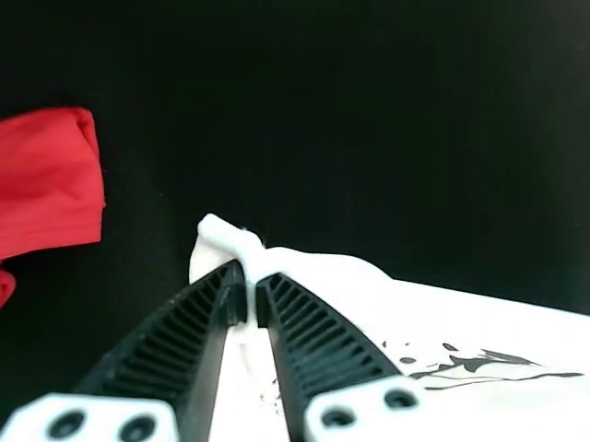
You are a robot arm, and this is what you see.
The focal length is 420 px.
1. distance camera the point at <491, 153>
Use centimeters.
approx. 27.5cm
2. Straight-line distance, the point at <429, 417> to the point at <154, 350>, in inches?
approx. 2.3in
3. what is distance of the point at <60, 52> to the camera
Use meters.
approx. 0.227m
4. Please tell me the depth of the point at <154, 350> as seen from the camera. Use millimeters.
approx. 92mm
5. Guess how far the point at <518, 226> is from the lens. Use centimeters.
approx. 26.6cm
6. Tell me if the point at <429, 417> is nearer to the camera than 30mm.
no
